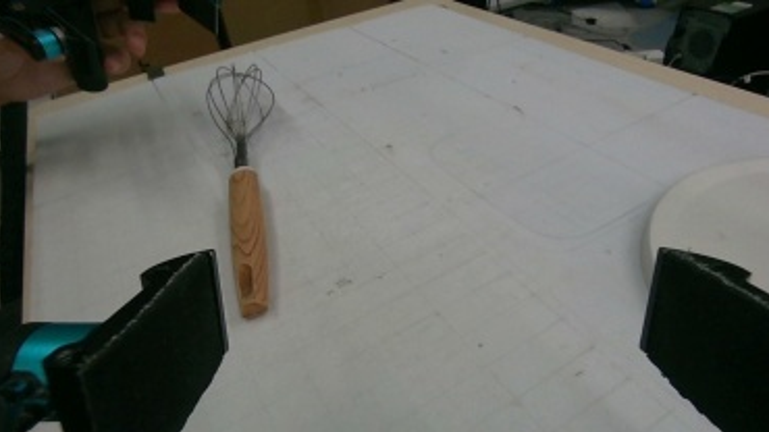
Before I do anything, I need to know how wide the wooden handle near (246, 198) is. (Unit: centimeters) 1.9 cm
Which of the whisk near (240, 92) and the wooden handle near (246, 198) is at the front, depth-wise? the wooden handle
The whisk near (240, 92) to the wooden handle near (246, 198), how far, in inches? 9.0 in
